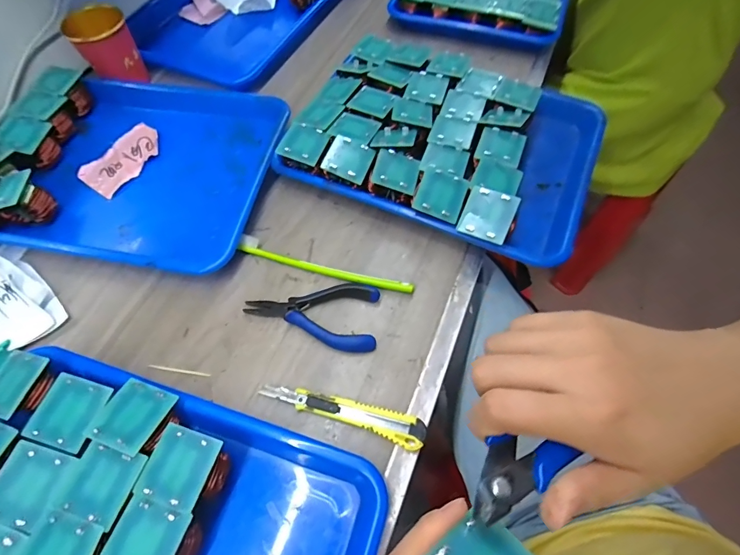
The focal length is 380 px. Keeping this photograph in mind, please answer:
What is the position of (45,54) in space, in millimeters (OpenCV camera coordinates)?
(-412, -283, 487)

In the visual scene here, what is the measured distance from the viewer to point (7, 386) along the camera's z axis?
296 mm

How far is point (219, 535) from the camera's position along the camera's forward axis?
0.921ft

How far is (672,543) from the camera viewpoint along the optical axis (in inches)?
12.45

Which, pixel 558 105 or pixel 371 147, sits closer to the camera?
pixel 371 147

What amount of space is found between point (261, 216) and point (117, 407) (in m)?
0.225

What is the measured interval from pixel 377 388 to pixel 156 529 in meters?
0.180

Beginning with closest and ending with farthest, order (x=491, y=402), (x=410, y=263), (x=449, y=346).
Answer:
(x=491, y=402) < (x=449, y=346) < (x=410, y=263)

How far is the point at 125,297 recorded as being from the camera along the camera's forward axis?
389 mm

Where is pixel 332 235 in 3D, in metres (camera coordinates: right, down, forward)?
(-0.040, -0.045, 0.412)

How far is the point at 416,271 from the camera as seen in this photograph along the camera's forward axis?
0.389 meters

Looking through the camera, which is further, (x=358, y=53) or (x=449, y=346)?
(x=358, y=53)

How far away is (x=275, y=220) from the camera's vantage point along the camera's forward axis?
0.422 meters

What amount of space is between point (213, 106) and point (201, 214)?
17.8cm

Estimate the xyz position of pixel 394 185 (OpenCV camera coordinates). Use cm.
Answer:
(2.4, -9.2, 38.1)

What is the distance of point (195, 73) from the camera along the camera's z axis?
556 millimetres

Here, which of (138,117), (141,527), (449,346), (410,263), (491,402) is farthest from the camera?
(138,117)

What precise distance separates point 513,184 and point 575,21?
69.6cm

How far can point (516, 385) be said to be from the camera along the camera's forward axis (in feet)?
0.559

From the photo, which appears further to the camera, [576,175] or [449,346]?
[576,175]

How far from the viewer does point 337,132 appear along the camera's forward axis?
0.416 meters

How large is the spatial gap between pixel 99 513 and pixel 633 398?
0.321 meters

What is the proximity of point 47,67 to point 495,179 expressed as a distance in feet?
1.886
